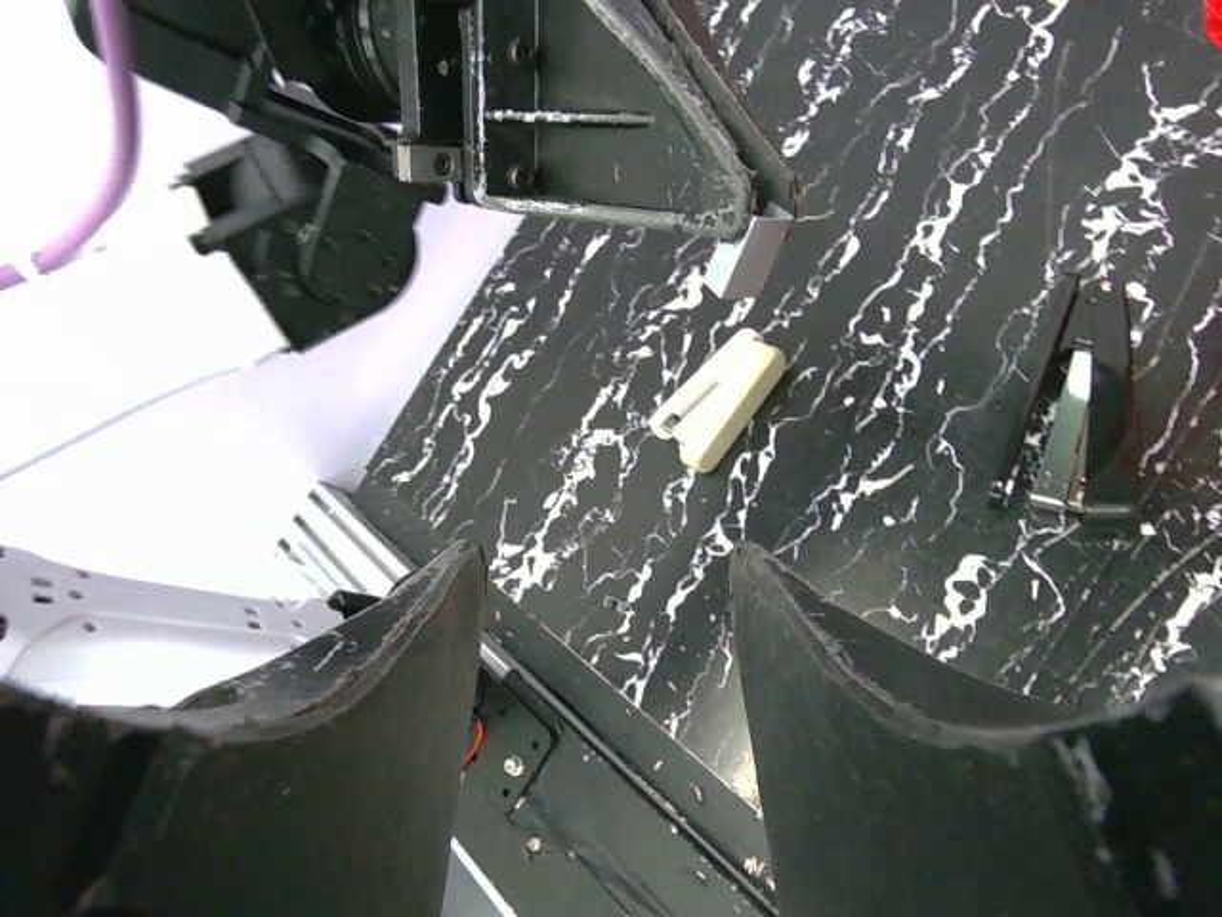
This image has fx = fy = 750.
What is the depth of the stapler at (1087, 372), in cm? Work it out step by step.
Real size ≈ 13.9 cm
Edges: (1062, 513), (1104, 280)
Size in pixels = √((1104 − 1062)² + (513 − 280)²) = 237 px
Distance from the camera = focal length × real size / size in pixels = 750 × 13.9 / 237 = 44.0 cm
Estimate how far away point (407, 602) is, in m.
0.109
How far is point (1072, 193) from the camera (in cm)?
48.4
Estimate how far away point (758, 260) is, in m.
0.170
